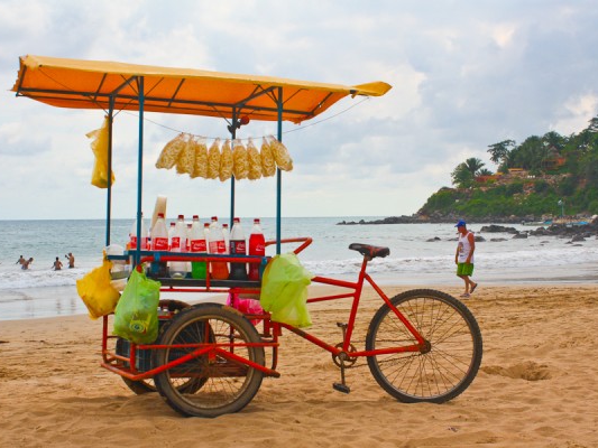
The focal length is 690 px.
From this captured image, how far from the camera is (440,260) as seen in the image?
26.2 metres

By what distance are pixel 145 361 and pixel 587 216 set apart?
3245 inches

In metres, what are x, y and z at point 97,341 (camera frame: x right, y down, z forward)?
(-2.67, 1.55, 9.12)

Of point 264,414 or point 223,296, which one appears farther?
point 223,296

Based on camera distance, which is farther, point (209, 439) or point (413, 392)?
point (413, 392)

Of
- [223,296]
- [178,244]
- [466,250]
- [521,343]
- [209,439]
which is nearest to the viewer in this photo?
[209,439]

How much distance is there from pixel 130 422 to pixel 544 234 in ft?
173

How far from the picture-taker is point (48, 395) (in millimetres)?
5496

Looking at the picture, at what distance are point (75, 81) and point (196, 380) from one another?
234cm

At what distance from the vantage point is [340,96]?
18.3 feet

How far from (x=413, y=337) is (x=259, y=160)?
1778 mm

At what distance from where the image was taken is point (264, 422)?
4.26 m

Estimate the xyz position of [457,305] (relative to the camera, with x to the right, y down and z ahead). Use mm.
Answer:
(1161, 597, 5060)

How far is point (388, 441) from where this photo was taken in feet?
13.1

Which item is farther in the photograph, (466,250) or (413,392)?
(466,250)

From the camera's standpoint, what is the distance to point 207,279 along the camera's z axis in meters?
4.56

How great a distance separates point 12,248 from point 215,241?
1872 inches

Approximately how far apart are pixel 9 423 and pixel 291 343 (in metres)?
4.23

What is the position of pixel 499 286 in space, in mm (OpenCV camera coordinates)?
(4725, 1465, 16208)

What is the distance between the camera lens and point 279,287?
15.0 feet

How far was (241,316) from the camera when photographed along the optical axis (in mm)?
4569

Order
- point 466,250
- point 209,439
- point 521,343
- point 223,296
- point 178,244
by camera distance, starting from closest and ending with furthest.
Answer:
point 209,439
point 178,244
point 521,343
point 466,250
point 223,296

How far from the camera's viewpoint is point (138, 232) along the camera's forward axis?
452cm
